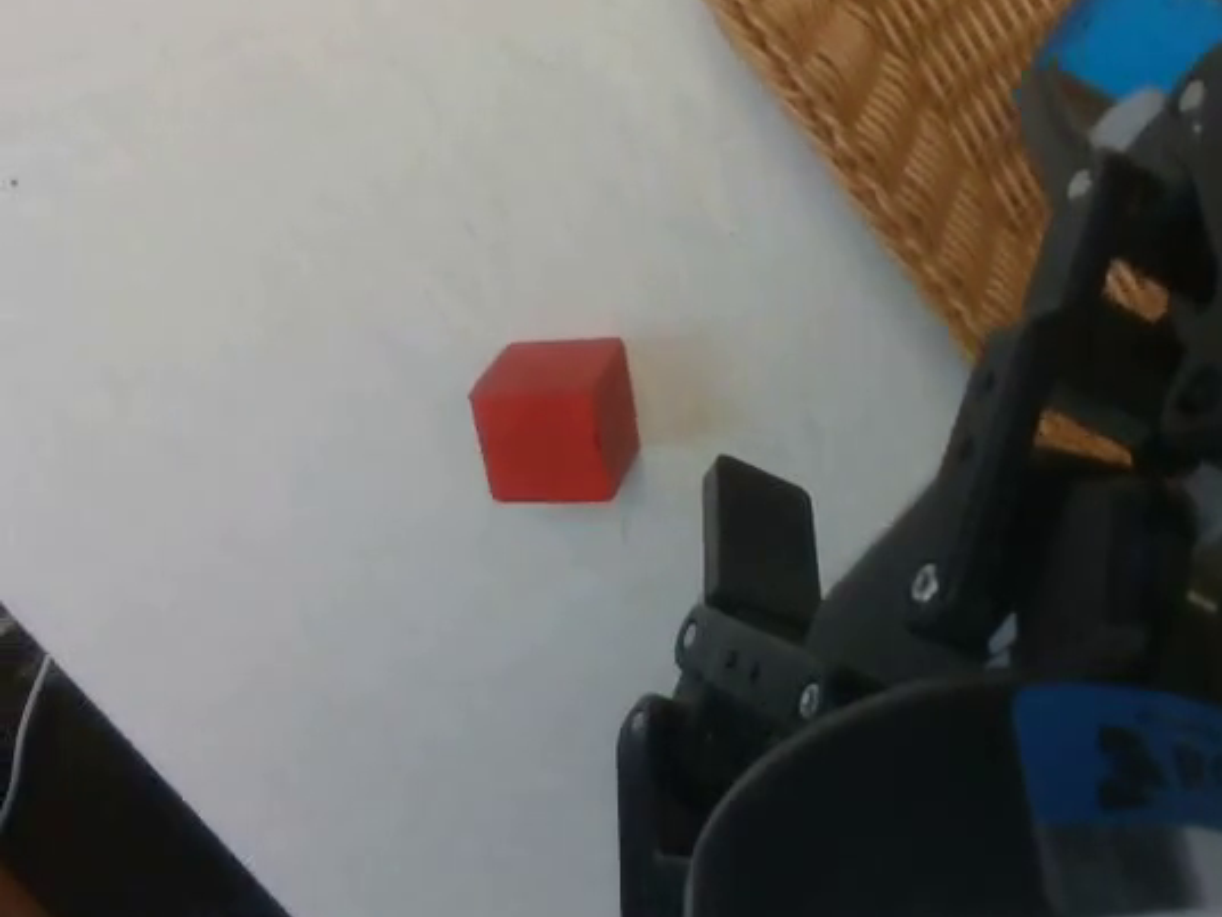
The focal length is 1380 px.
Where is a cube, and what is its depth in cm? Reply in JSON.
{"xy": [555, 416], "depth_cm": 51.8}
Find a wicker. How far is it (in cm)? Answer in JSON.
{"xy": [894, 37], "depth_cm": 46.7}
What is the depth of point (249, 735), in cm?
69.6
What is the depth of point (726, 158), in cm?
51.1
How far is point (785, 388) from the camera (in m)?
0.553
